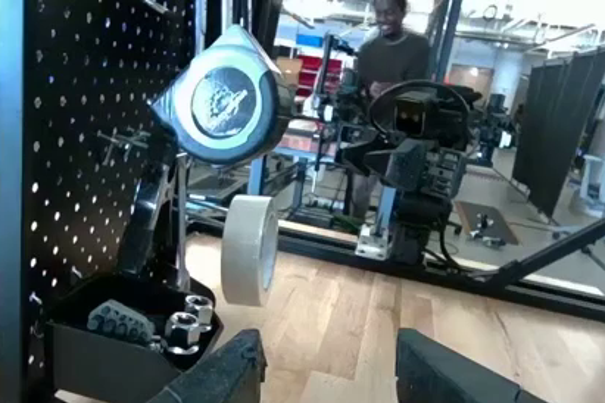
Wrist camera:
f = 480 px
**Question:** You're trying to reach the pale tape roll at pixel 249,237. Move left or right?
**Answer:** left

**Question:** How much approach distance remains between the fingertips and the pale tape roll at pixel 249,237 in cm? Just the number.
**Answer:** 33.1

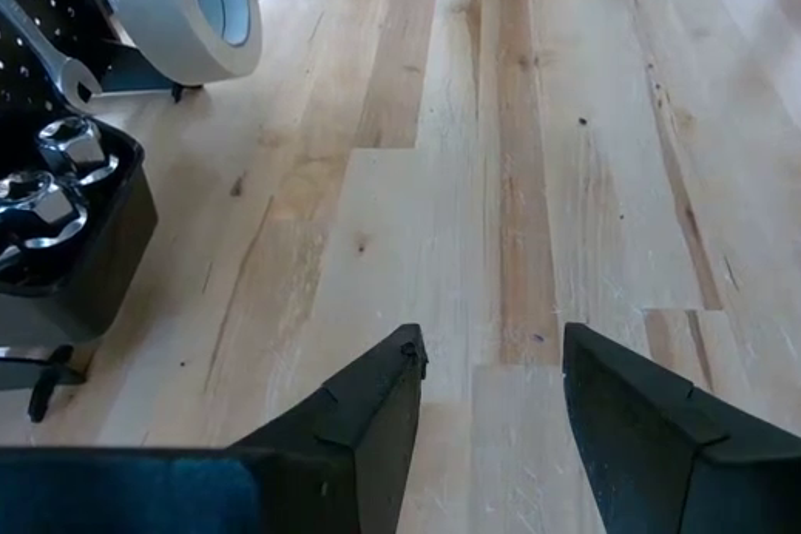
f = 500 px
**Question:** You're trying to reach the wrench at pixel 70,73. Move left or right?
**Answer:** left

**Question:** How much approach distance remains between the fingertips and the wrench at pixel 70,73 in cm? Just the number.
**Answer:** 17.4

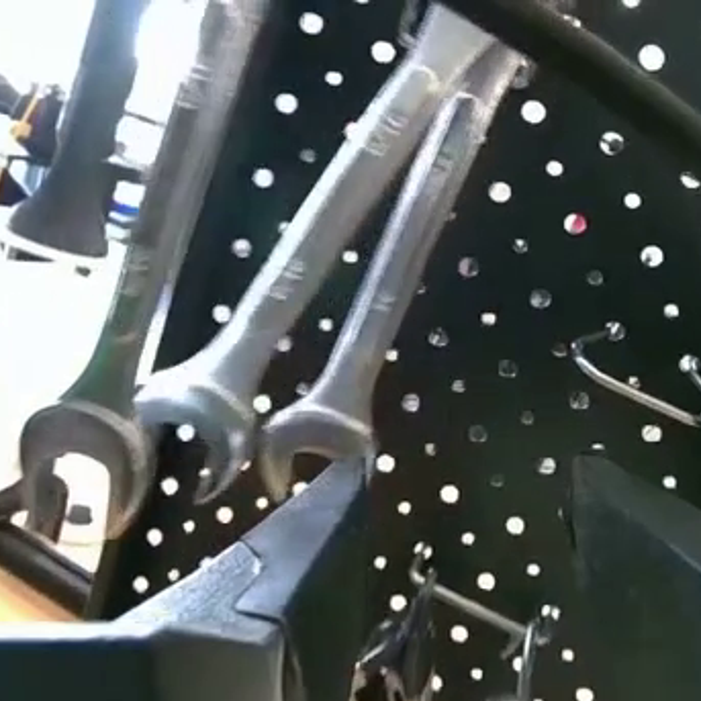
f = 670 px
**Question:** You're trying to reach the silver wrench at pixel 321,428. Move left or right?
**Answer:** left

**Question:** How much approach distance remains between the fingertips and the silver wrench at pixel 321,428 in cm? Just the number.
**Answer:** 3.2

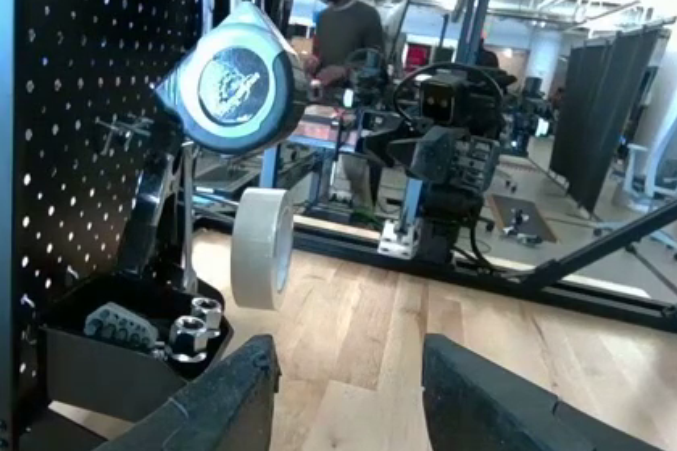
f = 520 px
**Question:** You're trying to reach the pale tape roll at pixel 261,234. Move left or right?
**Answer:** left

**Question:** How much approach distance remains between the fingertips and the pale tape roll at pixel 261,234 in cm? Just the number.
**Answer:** 33.1

